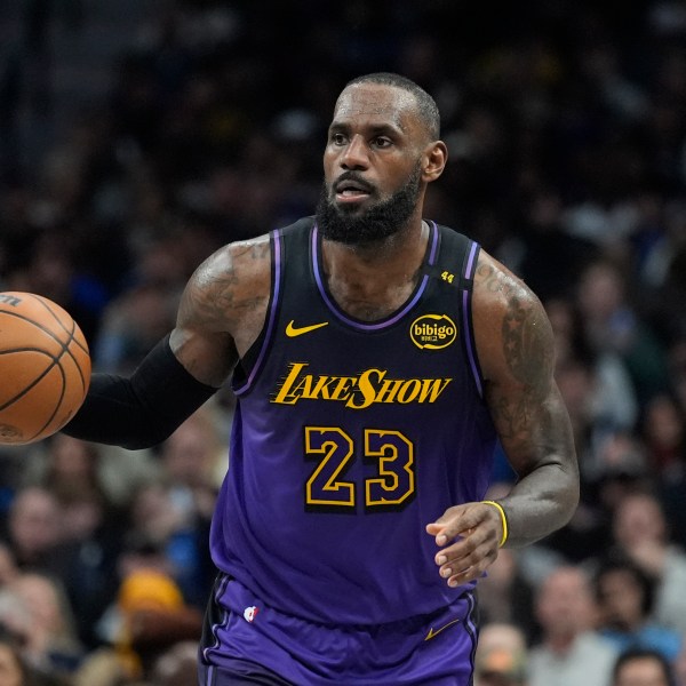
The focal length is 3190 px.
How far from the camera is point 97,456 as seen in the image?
1872 centimetres

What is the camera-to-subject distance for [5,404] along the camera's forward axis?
9.21m

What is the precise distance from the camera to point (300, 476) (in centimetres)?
945

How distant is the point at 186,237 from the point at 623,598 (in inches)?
332

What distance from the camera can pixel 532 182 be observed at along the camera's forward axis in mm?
23922

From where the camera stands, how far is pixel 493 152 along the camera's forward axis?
24797 mm

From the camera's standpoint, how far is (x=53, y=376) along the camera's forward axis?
930cm

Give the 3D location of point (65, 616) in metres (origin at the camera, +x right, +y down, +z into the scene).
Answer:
(-1.44, 1.42, 16.55)

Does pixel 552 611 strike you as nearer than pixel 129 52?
Yes

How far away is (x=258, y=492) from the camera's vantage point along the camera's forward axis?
31.5 ft

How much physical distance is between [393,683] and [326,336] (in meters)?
1.05

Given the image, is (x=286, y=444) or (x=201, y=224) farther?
(x=201, y=224)

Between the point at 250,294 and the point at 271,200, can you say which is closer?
the point at 250,294

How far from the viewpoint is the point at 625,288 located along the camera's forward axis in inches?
845

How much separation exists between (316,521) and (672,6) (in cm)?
1814

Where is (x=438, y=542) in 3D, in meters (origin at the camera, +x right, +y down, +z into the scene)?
(0.25, 0.52, 8.25)

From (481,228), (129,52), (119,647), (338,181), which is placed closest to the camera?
(338,181)

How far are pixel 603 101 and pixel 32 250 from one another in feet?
16.2

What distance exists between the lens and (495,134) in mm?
24891

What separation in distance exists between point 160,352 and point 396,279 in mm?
792

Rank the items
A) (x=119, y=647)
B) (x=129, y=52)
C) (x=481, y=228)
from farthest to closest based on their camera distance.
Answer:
(x=129, y=52), (x=481, y=228), (x=119, y=647)

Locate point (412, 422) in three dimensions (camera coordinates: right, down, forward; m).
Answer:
(0.20, 0.24, 9.46)

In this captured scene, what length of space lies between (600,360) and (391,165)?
11.4 meters
